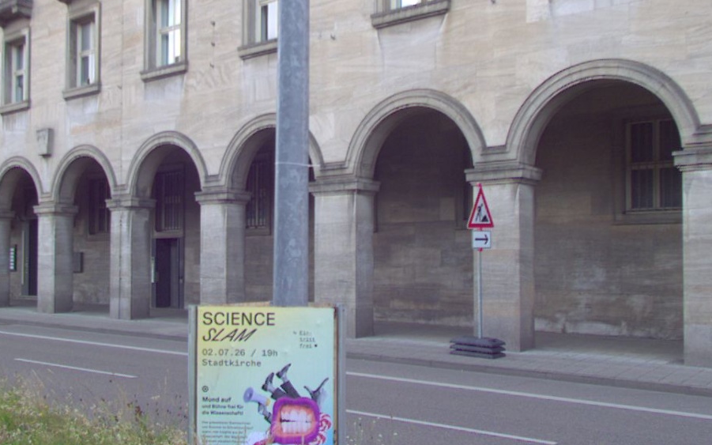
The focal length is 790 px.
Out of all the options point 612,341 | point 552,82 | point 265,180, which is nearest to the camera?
point 552,82

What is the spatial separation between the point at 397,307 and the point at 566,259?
14.5 feet

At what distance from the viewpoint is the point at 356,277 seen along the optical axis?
16.9 m

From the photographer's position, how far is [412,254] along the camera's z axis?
66.0 ft

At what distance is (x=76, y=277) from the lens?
91.4 ft

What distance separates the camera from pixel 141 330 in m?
18.9

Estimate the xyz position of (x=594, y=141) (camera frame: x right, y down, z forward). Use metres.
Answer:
(5.02, -1.68, 17.78)

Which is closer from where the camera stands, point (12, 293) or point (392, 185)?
point (392, 185)

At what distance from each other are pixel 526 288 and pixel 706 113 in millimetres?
4060

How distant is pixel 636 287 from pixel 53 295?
16039 millimetres

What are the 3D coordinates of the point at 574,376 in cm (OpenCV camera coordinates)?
(326, 228, 1248)

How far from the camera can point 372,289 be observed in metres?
17.4

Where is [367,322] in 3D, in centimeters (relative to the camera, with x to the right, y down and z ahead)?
(21, 208, 1711)

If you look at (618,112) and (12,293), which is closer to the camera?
(618,112)

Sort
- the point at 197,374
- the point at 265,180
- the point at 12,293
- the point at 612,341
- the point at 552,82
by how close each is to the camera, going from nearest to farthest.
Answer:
the point at 197,374 → the point at 552,82 → the point at 612,341 → the point at 265,180 → the point at 12,293

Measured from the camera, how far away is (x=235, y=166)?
1914 cm

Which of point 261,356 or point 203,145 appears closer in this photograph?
point 261,356

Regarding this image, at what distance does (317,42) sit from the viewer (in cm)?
370

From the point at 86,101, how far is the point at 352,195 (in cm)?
995

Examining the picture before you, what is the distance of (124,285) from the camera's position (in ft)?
69.1

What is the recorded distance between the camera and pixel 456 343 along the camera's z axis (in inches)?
637

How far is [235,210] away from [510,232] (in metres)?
7.24

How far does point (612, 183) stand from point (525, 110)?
369 cm
